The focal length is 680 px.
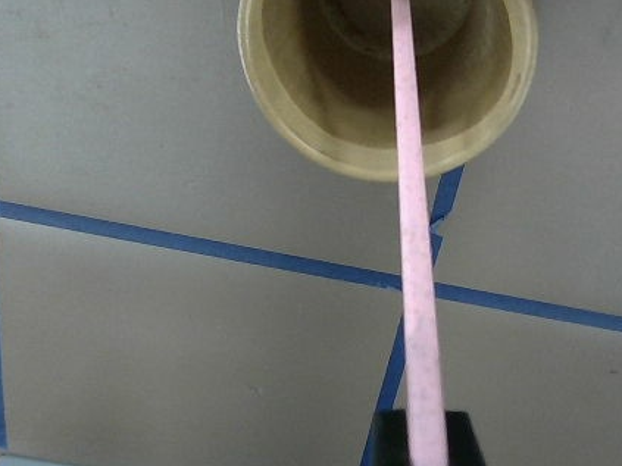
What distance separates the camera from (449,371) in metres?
0.397

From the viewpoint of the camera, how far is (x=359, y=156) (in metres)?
0.207

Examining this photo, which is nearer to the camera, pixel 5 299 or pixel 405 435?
pixel 405 435

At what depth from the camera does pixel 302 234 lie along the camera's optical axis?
363 millimetres

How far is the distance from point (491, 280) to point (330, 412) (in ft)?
0.444

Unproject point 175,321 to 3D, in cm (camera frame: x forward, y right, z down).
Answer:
(40.3, -7.7, 5.0)

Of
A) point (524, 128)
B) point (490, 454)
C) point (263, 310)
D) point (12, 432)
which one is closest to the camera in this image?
point (524, 128)

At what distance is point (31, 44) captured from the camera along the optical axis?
330mm

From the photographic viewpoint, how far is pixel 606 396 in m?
0.393

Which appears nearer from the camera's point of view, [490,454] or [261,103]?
[261,103]

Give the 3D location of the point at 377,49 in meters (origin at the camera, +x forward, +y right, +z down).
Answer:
(0.296, 0.029, -0.081)

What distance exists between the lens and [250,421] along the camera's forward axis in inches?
17.13

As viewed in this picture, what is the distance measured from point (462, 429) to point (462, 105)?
11.3cm

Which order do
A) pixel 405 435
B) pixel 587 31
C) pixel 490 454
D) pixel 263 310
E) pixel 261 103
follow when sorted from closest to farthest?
pixel 405 435, pixel 261 103, pixel 587 31, pixel 263 310, pixel 490 454

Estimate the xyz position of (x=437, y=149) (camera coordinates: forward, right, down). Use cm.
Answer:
(20.3, 3.8, -2.5)

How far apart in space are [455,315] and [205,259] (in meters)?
0.142

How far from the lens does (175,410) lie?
0.438 meters

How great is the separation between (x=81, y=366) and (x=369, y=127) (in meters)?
0.282

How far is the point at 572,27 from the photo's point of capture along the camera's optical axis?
291 mm

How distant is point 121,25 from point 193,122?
55mm

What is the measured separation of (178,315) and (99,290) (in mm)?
46

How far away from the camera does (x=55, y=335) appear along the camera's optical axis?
41.8 centimetres

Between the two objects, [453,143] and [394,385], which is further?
[394,385]
